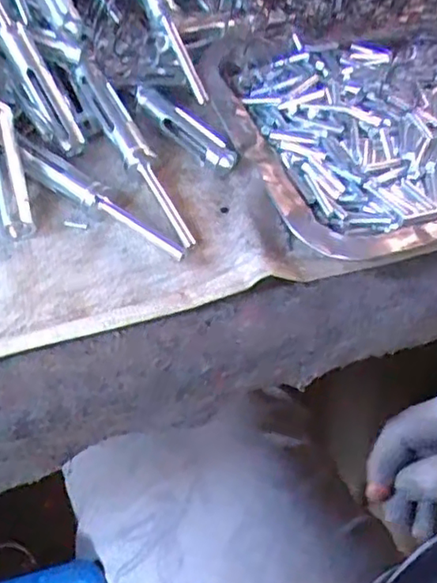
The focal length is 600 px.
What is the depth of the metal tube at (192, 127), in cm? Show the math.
Opposite edges: (136, 88), (233, 166)
Actual span ~ 7.3 cm
Span in the image = sqrt((233 - 136)**2 + (166 - 88)**2) = 124 px
Depth = focal length * actual span / span in the image = 600 * 7.3 / 124 = 35.3 cm
